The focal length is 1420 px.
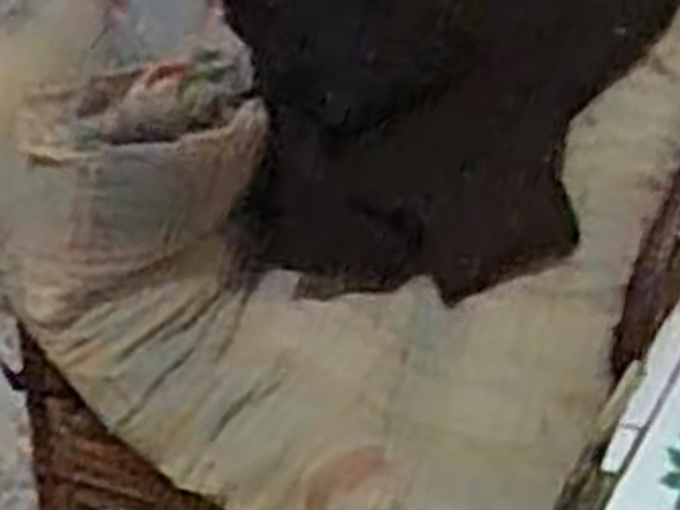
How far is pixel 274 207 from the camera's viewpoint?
1.105m

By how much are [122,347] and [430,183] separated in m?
0.277

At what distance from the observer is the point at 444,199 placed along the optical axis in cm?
114.0

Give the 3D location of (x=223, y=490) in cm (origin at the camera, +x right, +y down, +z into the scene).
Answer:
(-8.7, 17.8, 108.2)

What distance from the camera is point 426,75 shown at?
49.22 inches

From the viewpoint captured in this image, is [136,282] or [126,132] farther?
[136,282]

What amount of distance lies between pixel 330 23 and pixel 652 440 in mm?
588

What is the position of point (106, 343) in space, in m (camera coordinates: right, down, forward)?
(-0.171, 0.065, 1.064)

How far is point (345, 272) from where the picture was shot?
45.27 inches

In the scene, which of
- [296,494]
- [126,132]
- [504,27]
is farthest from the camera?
[504,27]

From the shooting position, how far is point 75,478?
1.272 m

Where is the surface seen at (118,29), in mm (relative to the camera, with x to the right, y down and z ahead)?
(-145, -149, 958)

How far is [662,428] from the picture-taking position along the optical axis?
0.709 metres

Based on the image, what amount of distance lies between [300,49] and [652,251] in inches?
13.69

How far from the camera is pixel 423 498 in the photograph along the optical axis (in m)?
1.011

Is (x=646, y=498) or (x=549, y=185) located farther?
(x=549, y=185)

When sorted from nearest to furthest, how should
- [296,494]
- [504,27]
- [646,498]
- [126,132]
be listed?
[646,498] < [126,132] < [296,494] < [504,27]

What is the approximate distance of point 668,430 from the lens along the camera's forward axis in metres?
0.709

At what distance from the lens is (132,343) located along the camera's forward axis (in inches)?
42.47

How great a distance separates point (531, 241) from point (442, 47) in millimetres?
215

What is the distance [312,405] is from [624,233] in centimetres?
26.7

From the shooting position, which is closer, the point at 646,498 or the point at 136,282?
the point at 646,498

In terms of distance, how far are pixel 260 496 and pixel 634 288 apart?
1.042 feet
